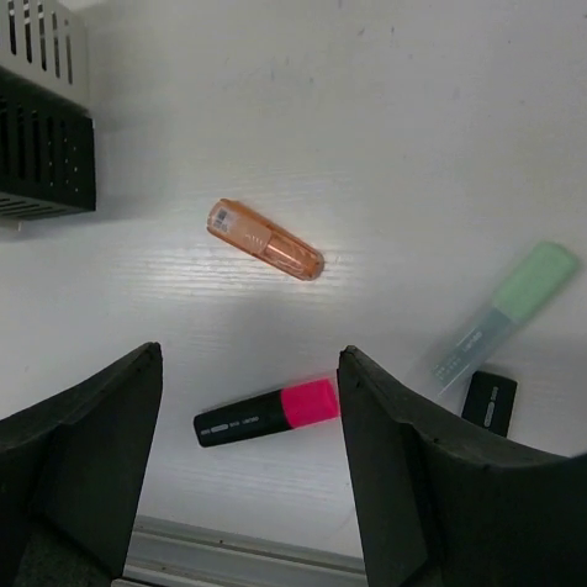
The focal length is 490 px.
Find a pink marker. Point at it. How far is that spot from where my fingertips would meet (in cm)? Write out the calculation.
Where the fingertips would meet: at (248, 354), depth ≈ 14.9 cm
Pink marker: at (301, 406), depth ≈ 31.4 cm
Forward = object depth − fingertip depth = 31.4 − 14.9 = 16.5 cm
Right of the fingertips ≈ 2.8 cm
Down from the fingertips ≈ 5.5 cm
Total distance = √(forward² + right² + down²) = √(16.5² + 2.8² + 5.5²) = 17.6 cm
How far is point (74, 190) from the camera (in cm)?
36.5
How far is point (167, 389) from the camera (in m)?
0.37
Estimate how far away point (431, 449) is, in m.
0.07
